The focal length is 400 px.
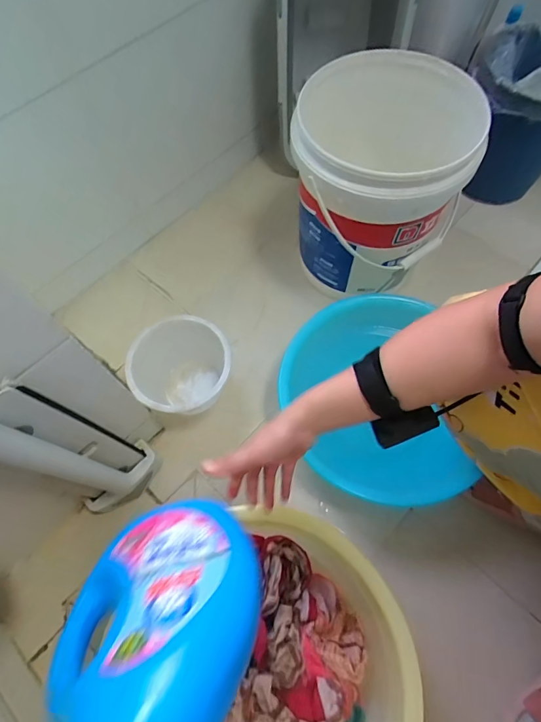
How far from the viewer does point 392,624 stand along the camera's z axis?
0.518 meters

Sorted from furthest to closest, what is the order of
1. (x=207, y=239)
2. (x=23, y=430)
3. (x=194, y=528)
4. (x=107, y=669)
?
(x=207, y=239), (x=23, y=430), (x=194, y=528), (x=107, y=669)

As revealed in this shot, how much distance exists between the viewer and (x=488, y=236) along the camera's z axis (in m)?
1.097

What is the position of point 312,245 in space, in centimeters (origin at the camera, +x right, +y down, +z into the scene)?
(8.4, -23.5, 81.4)

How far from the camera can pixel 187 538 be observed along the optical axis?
0.334 meters

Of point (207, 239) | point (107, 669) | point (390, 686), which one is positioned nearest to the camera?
point (107, 669)

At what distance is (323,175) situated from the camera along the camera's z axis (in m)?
0.609

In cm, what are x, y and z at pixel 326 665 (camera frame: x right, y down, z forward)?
(7.4, 40.3, 53.0)

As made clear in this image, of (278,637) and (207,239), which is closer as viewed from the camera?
(278,637)

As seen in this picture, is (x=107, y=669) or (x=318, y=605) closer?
(x=107, y=669)

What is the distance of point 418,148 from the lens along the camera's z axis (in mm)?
836

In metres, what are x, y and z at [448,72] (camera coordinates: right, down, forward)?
(0.286, -0.465, 0.646)

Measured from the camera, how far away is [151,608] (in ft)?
0.906

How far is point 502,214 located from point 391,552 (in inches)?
35.31

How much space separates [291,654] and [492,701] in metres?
0.356

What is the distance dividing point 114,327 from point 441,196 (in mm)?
700

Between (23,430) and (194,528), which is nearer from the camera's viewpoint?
(194,528)

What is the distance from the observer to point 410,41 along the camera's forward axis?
101.2cm

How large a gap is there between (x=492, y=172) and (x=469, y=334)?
29.78 inches

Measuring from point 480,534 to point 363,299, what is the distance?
0.484 metres

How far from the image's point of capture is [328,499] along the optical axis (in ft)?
2.443

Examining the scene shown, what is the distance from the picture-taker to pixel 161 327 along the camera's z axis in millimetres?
745

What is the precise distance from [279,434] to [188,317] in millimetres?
385
